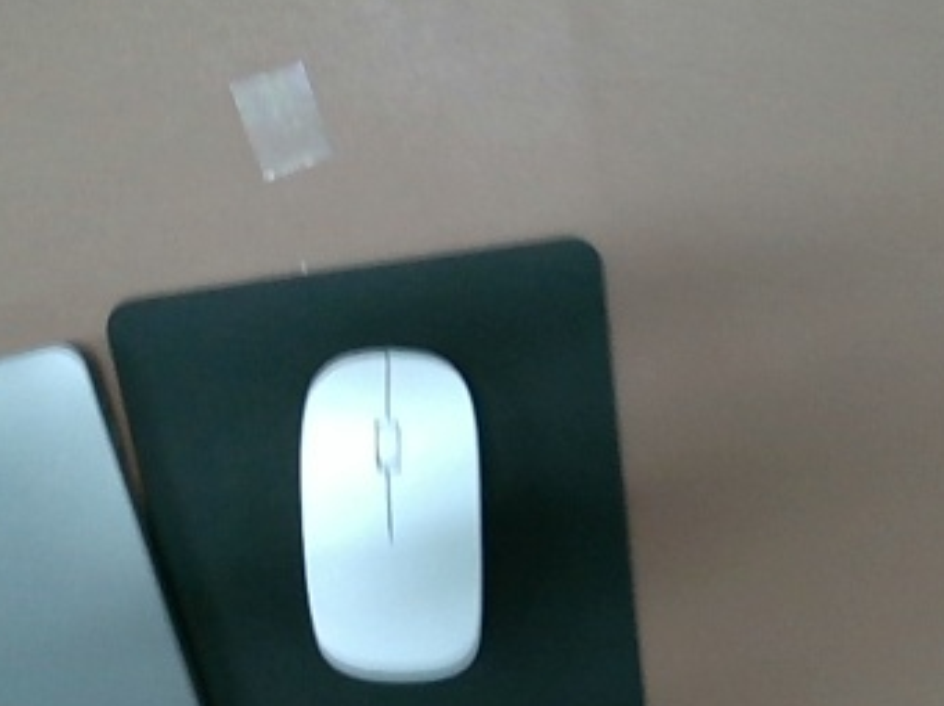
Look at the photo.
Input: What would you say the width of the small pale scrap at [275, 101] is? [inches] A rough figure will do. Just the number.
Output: 1
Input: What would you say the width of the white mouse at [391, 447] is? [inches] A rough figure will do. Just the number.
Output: 2
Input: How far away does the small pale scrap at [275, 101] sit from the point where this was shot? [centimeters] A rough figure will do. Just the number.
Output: 33
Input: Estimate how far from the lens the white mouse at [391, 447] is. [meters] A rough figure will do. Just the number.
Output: 0.34
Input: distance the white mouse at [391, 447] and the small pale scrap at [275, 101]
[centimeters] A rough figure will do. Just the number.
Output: 11
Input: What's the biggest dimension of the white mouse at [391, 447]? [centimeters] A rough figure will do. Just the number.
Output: 11
